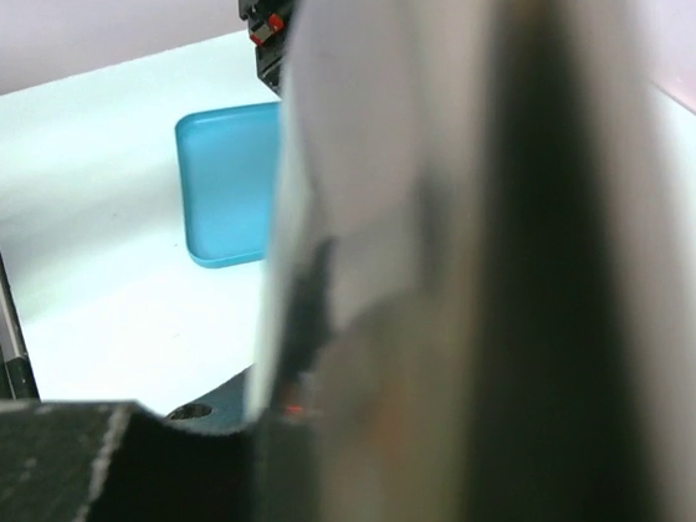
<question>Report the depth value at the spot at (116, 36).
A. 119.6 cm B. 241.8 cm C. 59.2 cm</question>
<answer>C</answer>
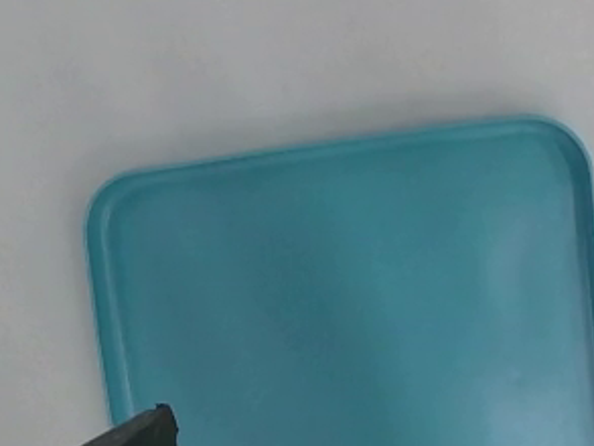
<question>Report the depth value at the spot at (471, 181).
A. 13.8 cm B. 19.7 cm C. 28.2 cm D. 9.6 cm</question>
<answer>C</answer>
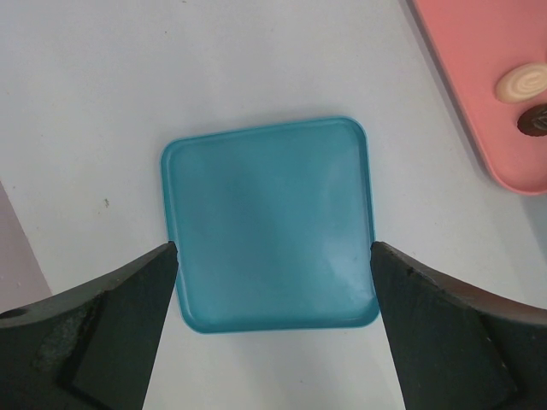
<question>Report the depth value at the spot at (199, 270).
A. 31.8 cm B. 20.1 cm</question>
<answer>A</answer>
